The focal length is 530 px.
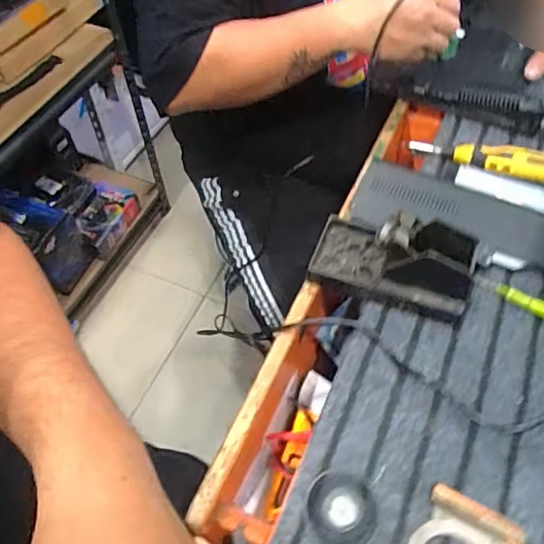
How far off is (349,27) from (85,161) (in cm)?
122.8

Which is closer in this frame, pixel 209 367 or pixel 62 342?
pixel 62 342

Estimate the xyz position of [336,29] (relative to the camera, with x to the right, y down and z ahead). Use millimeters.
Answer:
(79, -297, 629)

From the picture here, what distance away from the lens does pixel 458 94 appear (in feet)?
2.29

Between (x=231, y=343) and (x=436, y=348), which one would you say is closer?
(x=436, y=348)

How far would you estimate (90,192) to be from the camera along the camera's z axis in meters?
1.47

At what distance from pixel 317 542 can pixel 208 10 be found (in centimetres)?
58.0

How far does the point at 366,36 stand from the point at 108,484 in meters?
0.57

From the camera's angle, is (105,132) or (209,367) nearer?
(209,367)

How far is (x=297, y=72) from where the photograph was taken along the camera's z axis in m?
0.66

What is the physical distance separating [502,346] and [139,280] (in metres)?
1.15

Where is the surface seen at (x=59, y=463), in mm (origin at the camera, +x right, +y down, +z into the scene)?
(-94, 85, 245)

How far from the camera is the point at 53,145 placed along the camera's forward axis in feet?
5.12

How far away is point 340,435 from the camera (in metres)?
0.48

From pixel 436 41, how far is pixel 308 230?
13.80 inches

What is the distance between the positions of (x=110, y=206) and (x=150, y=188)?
139 millimetres

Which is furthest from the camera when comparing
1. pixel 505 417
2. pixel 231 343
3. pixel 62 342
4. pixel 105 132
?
pixel 105 132

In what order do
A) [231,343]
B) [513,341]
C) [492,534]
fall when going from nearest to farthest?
[492,534]
[513,341]
[231,343]

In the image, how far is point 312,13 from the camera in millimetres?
642

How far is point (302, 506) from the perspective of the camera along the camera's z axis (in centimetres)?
44.9

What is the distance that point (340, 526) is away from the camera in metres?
0.44

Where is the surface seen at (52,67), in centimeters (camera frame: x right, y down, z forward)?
(-45.9, -42.7, 108.3)

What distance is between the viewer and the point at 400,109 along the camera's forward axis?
0.75 metres
